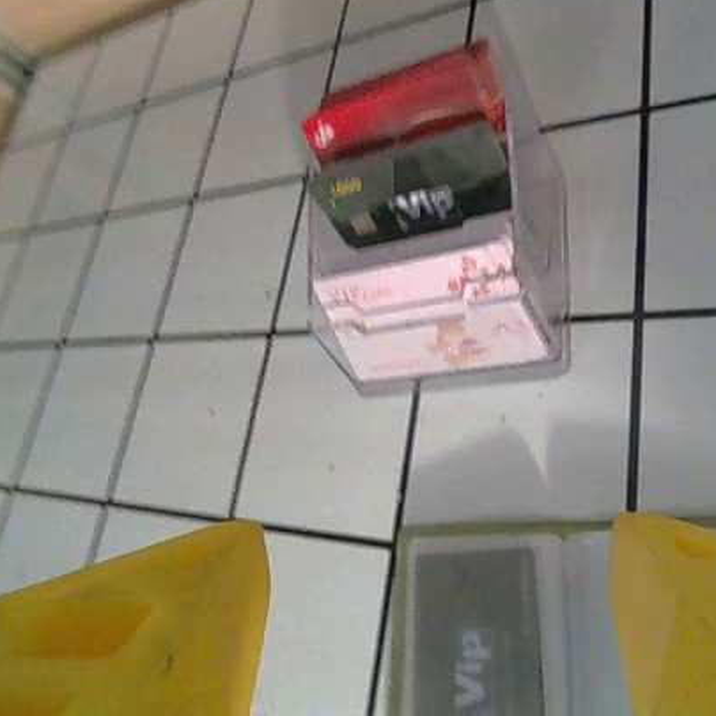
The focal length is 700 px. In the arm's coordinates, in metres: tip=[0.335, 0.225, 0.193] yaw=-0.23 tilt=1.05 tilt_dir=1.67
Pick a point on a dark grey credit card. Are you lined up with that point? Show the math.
Dark grey credit card: pixel (477, 644)
Going straight down, the gripper lands at: (705, 627)
Offset right in the picture: about -0.079 m
Offset up in the picture: about -0.003 m
Picture right, in the arm's axes = (cos(yaw), sin(yaw)) = (cos(-0.23), sin(-0.23)) = (0.974, -0.228)
Picture up, in the arm's axes = (-sin(yaw), cos(yaw)) = (0.228, 0.974)
Move = offset right * picture right + offset up * picture up = -0.079 * (0.974, -0.228) + (-0.003) * (0.228, 0.974) = (-0.078, 0.015) m
Goal = tip + move = (0.335, 0.225) + (-0.078, 0.015) = (0.257, 0.240) m
Length of the move = sqrt((-0.078)^2 + 0.015^2) = 0.079 m
Lined up (within 0.02 m)? 0.079 >= 0.02, so no
